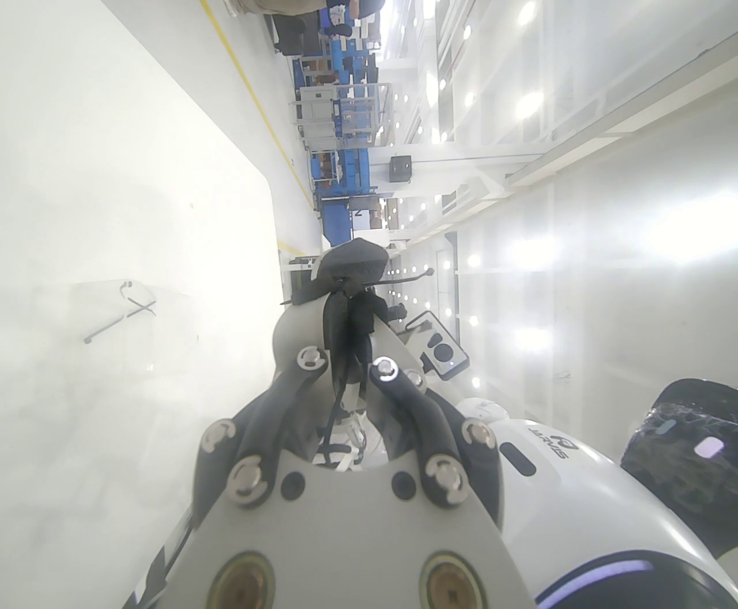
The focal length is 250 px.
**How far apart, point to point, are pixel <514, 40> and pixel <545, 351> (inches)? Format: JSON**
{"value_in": 192}

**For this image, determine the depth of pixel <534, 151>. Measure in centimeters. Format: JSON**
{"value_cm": 418}

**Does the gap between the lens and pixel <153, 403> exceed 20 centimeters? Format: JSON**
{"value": true}

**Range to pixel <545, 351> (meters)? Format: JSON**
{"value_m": 4.33}

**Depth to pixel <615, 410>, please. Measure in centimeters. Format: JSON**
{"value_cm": 354}

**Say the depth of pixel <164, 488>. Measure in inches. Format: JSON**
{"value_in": 12}

